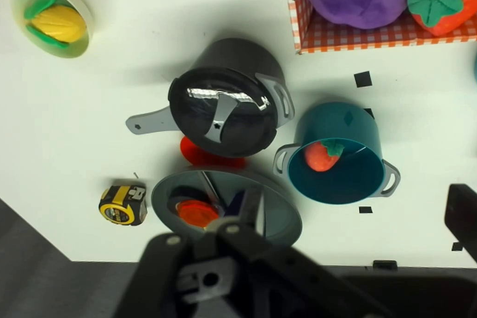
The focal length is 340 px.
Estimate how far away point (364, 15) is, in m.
0.246
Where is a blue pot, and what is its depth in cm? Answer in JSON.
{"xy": [337, 123], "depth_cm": 38.2}
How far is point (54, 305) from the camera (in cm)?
145.4
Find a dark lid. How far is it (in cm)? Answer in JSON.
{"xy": [243, 123], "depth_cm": 34.6}
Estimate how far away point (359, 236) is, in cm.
62.4
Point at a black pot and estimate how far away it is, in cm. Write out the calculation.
Location: (241, 55)
Opposite edges: (184, 74), (255, 153)
Size in the image = √((255 − 184)² + (153 − 74)²) = 106 px
Real size ≈ 11.0 cm
Depth = focal length × real size ÷ size in the image = 340 × 11.0 ÷ 106 = 35.3 cm
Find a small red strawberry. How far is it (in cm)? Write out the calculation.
Location: (319, 158)
Opposite edges: (303, 156), (340, 156)
Size in the image = 340 − 303 = 37 px
Real size ≈ 4.7 cm
Depth = focal length × real size ÷ size in the image = 340 × 4.7 ÷ 37 = 43.2 cm
